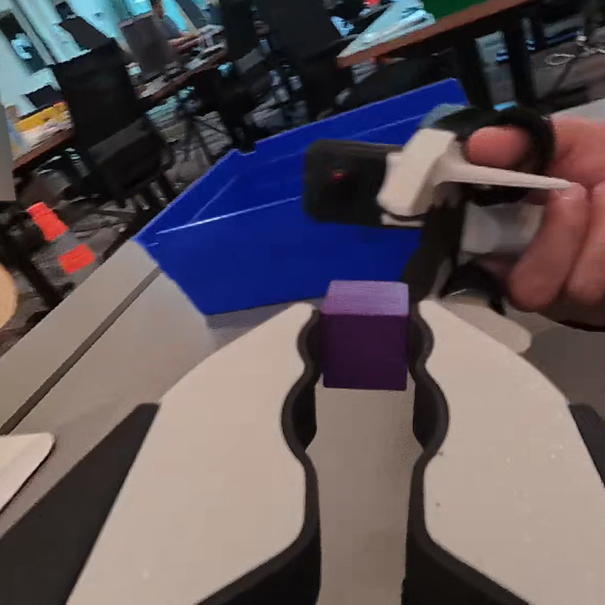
in the picture how much farther away the point at (187, 352) is than the point at (357, 370)
Answer in a sentence. -> Seen from the camera, the point at (187, 352) lies further off than the point at (357, 370) by about 423 millimetres.
in the picture how much farther away the point at (547, 16) is than the point at (269, 514)
Answer in a sentence. -> Seen from the camera, the point at (547, 16) lies further off than the point at (269, 514) by about 3410 millimetres.
Give the 3D distance separating the point at (547, 16) and the point at (269, 514). Answer in a sentence. -> The actual distance between the point at (547, 16) and the point at (269, 514) is close to 4156 millimetres.
I want to know how far the point at (196, 479) is from the camera. Answer in a sentence. -> The range from the camera to the point at (196, 479) is 80 millimetres.
